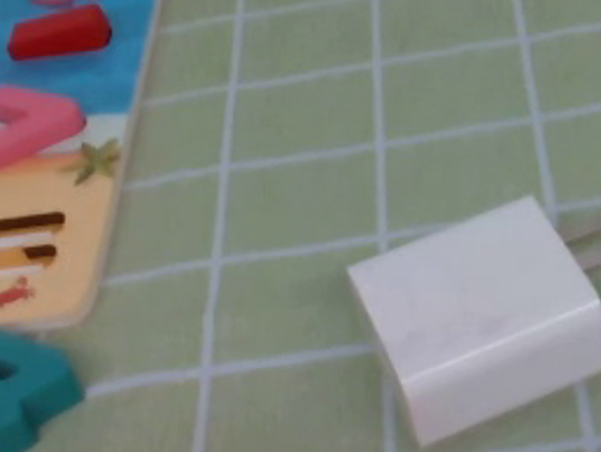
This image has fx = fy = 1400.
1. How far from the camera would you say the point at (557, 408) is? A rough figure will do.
37 centimetres
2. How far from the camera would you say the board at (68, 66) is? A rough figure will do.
52 centimetres
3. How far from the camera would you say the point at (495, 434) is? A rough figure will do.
37 centimetres
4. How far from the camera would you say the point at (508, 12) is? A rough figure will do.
49 centimetres
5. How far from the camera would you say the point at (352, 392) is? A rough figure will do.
39 centimetres
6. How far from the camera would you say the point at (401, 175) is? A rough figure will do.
45 centimetres
